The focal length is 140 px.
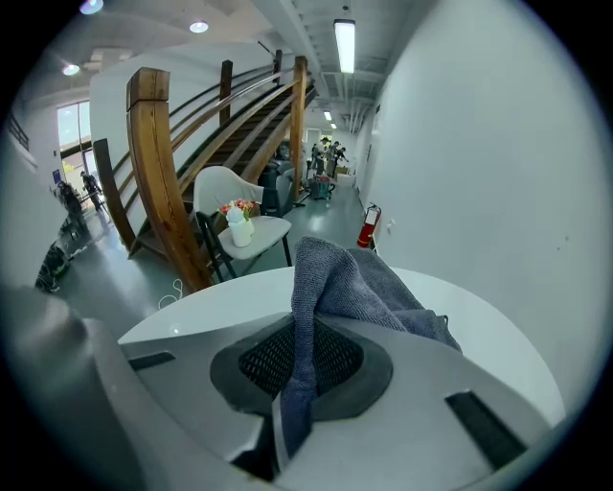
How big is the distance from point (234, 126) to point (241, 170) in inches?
20.57

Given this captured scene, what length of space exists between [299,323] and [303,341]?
15 mm

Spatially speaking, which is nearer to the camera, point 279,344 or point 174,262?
point 279,344

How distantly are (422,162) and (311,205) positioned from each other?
1983mm

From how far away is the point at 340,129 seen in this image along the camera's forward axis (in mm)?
3430

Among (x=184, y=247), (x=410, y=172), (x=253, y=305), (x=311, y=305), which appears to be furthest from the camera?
(x=410, y=172)

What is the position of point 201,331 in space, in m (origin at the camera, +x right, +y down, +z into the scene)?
(-0.090, 0.077, 0.096)

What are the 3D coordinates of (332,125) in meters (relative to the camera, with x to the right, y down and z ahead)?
(0.748, -3.272, 3.369)

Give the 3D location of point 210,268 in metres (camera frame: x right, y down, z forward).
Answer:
(-0.712, 0.196, 0.947)

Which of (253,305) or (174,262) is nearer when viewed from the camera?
(253,305)

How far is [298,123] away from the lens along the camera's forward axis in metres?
1.81

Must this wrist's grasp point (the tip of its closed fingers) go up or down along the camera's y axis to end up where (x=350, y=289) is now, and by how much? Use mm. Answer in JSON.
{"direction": "up", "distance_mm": 18}

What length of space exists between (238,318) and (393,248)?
1092 mm

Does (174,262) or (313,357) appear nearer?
(313,357)

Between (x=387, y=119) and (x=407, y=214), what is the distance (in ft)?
5.12

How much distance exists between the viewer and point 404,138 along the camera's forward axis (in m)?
0.90

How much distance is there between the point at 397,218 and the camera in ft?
3.15

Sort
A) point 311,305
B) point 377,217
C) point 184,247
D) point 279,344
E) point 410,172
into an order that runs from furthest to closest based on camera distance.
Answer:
point 377,217
point 410,172
point 184,247
point 311,305
point 279,344

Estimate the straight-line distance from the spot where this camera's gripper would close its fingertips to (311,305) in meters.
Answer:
0.02

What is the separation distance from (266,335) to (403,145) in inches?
57.52

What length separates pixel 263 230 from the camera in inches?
32.33

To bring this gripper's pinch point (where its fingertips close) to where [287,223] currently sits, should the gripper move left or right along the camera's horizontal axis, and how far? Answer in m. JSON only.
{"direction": "left", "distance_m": 0.111}

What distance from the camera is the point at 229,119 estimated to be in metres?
1.85

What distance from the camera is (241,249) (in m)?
0.68

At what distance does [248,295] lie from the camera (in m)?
0.13

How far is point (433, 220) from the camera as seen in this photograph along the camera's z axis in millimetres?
536

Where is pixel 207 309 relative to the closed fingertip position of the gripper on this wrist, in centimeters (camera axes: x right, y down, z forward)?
(-8.6, 1.1, 0.7)
